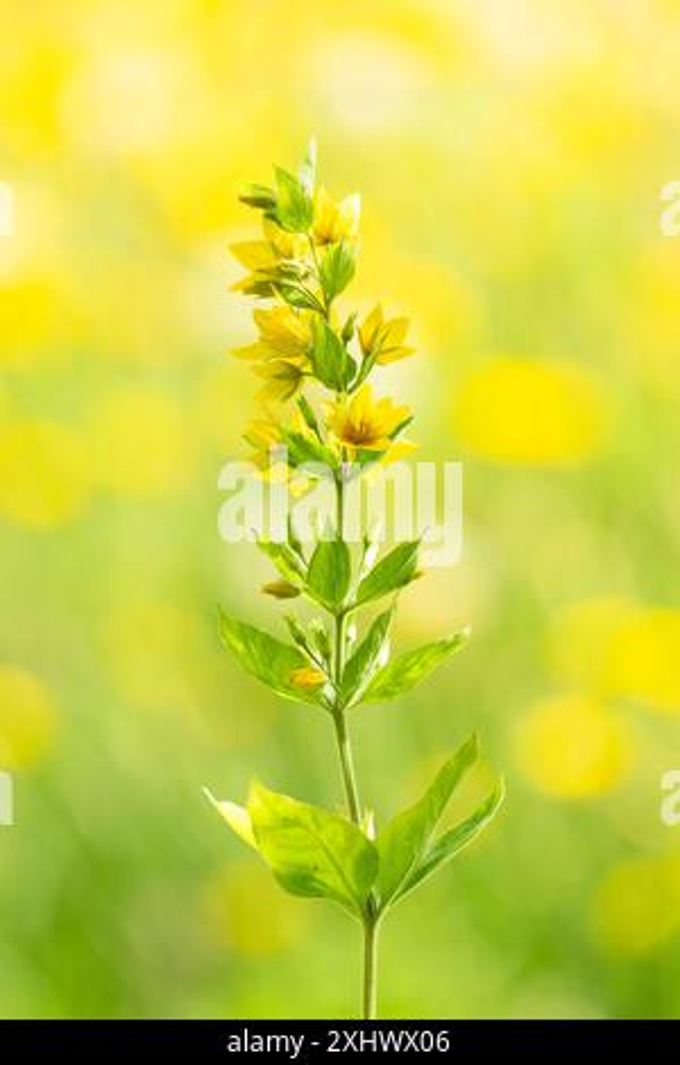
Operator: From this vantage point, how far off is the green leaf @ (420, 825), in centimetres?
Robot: 88.1
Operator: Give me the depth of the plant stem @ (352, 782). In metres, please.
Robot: 0.853
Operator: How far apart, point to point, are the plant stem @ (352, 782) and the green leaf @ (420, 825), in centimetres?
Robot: 4.0
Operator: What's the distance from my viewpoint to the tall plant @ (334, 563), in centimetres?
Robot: 88.9
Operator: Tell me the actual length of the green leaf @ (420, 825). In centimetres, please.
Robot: 6.2
